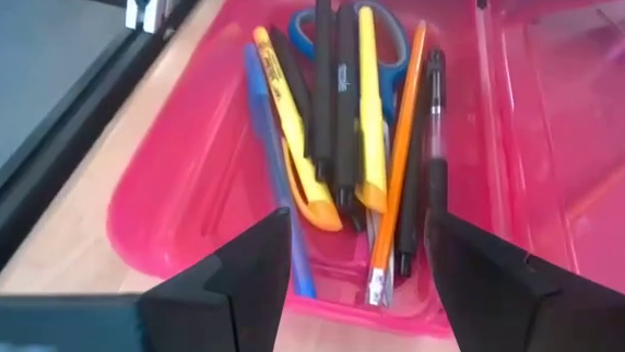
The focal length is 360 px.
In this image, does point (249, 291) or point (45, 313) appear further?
point (249, 291)

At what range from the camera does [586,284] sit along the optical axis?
62mm

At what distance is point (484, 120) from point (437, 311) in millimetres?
110

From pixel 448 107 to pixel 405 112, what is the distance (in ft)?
0.091

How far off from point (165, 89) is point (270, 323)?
0.153 metres

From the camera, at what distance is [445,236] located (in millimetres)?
90

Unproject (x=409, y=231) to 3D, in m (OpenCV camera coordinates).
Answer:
(0.042, 0.024, 0.153)

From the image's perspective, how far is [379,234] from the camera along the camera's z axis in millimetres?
152

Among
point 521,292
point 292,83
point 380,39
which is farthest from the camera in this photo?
point 380,39

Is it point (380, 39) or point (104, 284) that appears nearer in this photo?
point (104, 284)

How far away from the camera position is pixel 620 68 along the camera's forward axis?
22.4 centimetres

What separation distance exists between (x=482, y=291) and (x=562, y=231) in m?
0.123

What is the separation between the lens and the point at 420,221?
15.9 cm

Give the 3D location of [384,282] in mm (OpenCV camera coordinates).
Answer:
(29, 42, 141)

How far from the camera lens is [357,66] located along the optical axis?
194mm

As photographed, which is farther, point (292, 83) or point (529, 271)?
point (292, 83)

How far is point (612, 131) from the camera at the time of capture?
0.197m

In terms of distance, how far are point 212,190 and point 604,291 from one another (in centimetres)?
14.4

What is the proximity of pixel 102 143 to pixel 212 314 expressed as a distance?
0.500ft

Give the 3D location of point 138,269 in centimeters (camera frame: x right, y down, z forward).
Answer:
(-6.8, 3.6, 14.0)

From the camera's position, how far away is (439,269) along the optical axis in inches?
3.73

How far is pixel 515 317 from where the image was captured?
0.207 ft

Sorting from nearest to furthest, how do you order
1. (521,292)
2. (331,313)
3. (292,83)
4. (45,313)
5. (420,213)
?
1. (45,313)
2. (521,292)
3. (331,313)
4. (420,213)
5. (292,83)
